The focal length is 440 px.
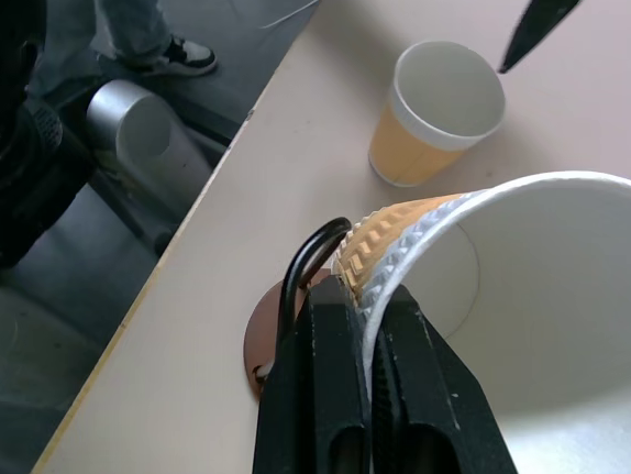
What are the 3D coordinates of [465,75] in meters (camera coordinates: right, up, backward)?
(0.098, 0.106, -0.285)

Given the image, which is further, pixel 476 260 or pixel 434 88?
pixel 434 88

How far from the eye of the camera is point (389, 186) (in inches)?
13.15

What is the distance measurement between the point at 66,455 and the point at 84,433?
1.4 centimetres

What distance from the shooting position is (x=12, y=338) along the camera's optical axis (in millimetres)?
365

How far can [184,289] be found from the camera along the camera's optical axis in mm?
277

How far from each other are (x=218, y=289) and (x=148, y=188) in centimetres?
22.9

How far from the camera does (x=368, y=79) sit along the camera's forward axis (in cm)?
36.2

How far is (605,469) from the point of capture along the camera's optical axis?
0.328ft

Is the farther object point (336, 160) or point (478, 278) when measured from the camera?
point (336, 160)

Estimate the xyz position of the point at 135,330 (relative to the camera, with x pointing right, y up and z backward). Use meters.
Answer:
(-0.112, -0.058, -0.264)

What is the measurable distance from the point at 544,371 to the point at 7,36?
312mm

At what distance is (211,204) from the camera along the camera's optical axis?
0.984ft

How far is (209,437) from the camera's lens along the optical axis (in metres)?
0.25

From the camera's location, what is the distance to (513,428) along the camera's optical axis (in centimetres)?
11.8

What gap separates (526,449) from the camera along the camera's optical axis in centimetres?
11.2

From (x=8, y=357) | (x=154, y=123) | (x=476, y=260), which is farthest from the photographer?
(x=154, y=123)

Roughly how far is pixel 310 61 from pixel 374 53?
58 millimetres

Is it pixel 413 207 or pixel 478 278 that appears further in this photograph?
pixel 478 278

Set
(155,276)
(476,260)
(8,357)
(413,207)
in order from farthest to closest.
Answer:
(8,357)
(155,276)
(476,260)
(413,207)

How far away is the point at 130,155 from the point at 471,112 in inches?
12.60

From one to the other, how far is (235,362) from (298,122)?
18.4cm

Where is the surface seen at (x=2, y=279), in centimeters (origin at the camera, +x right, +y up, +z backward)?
(-27.4, -3.8, -36.7)
